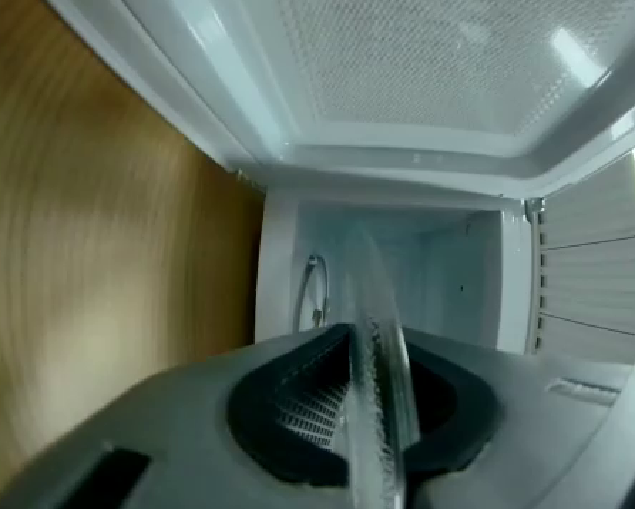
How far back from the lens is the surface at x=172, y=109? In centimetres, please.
6.7 centimeters
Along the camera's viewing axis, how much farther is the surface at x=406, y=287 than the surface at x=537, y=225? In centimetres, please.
23.7 centimeters
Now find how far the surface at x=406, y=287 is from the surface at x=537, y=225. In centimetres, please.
25.1 centimeters
